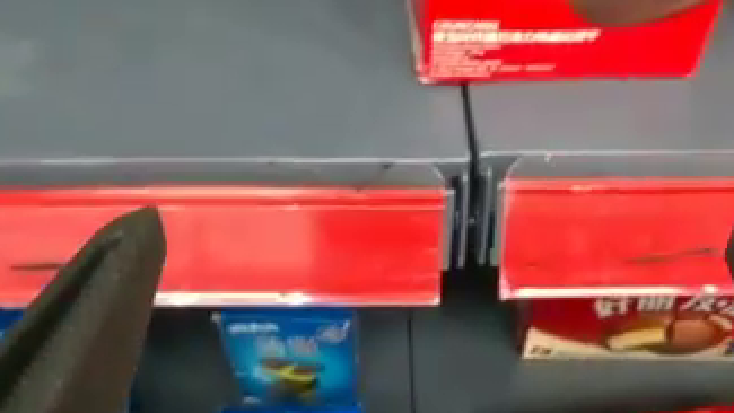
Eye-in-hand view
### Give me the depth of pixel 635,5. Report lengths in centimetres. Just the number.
24.4

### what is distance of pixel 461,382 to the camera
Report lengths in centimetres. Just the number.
65.4

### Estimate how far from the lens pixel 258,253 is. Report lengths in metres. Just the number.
0.247

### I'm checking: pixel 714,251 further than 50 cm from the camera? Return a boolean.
False

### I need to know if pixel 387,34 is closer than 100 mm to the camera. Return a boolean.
False

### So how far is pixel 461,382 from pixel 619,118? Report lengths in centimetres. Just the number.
44.7

